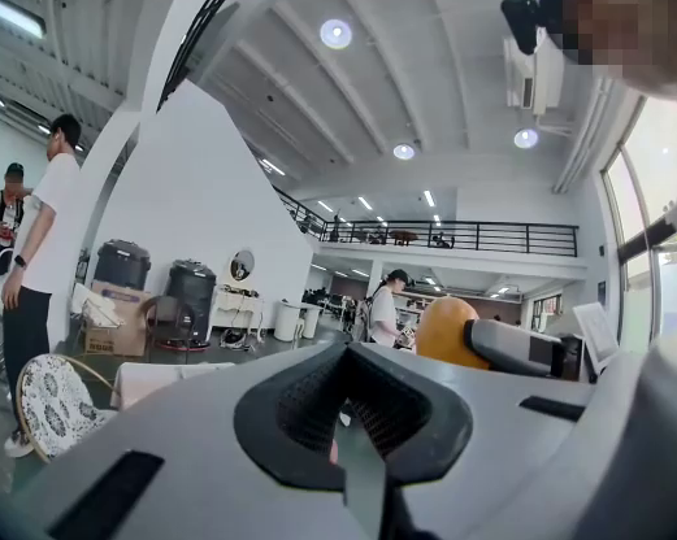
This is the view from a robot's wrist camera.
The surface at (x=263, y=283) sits 3.50 metres from the camera.
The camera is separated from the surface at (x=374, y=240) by 6.49 metres.
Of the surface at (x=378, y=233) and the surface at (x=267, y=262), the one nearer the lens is the surface at (x=267, y=262).
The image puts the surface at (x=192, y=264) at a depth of 2.05 metres.
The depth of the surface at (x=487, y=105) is 2.97 metres.
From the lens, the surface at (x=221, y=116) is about 2.30 metres away.
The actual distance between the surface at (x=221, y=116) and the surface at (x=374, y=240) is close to 5.42 metres.
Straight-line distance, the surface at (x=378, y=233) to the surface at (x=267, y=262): 4.00 metres.
